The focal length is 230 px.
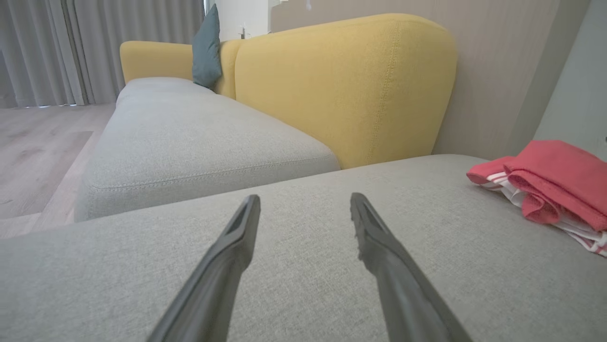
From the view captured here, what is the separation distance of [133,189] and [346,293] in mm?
384

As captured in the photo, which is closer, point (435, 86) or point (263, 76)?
point (435, 86)

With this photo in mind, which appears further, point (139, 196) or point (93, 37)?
point (93, 37)

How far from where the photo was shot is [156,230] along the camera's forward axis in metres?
0.217

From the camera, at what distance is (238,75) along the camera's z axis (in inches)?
51.56

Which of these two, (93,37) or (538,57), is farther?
(93,37)

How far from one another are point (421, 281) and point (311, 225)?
170 mm

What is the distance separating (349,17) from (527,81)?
710 mm

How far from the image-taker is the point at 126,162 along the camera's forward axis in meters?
0.409

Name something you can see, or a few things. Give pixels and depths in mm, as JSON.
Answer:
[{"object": "teal pillow", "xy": [207, 47], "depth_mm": 1480}, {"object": "yellow backrest", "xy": [346, 85], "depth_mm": 605}]

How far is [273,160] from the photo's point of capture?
0.509 metres

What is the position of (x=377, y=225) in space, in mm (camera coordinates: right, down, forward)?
(27, 16, 83)

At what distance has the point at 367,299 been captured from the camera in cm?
15.6

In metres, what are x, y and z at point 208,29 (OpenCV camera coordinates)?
(-0.613, -0.986, 1.475)

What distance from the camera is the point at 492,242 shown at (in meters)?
0.221

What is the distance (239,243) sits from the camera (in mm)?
76

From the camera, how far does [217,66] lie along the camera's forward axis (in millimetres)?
1477

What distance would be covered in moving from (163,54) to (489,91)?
2.557 m
